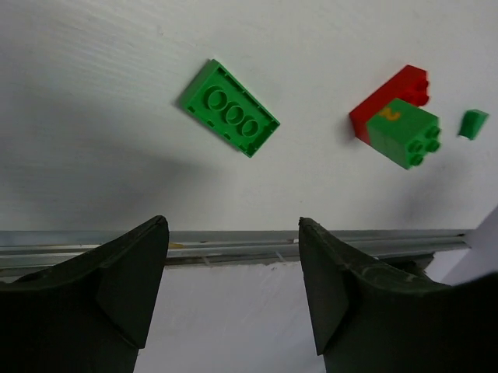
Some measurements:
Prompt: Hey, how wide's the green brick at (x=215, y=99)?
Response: about 3.2 centimeters

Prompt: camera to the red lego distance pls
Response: about 23.9 centimeters

